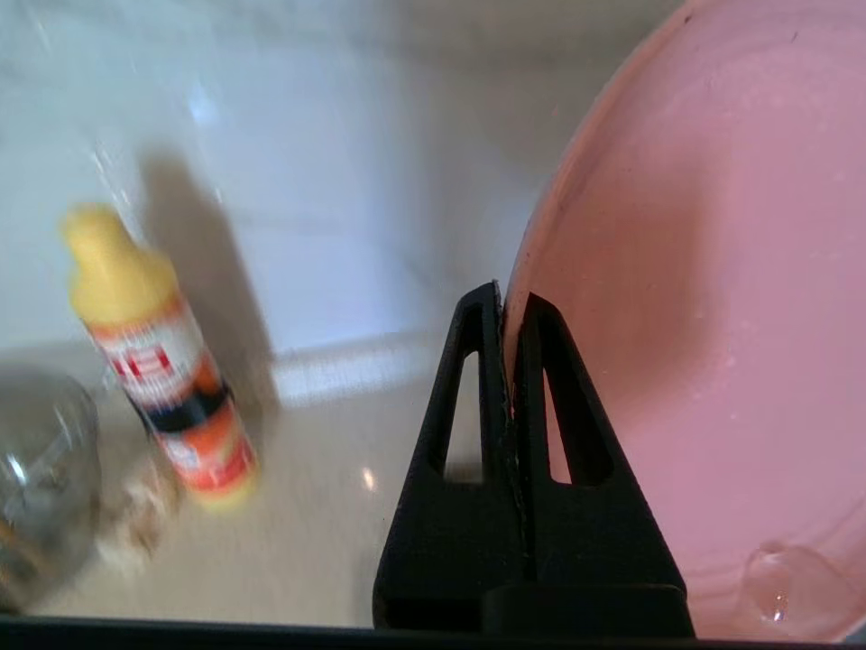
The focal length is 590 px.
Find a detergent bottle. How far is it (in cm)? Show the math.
Position in the image: (154, 362)
Edges: (117, 376), (198, 326)
Size in pixels = √((198 - 117)² + (376 - 326)²) = 95 px
True size ≈ 5.2 cm
Depth = focal length × true size / size in pixels = 590 × 5.2 / 95 = 32.3 cm
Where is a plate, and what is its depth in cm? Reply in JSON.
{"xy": [768, 316], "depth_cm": 18.1}
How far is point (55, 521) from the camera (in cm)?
38.3
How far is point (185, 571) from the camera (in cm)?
39.8
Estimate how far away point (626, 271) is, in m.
0.159
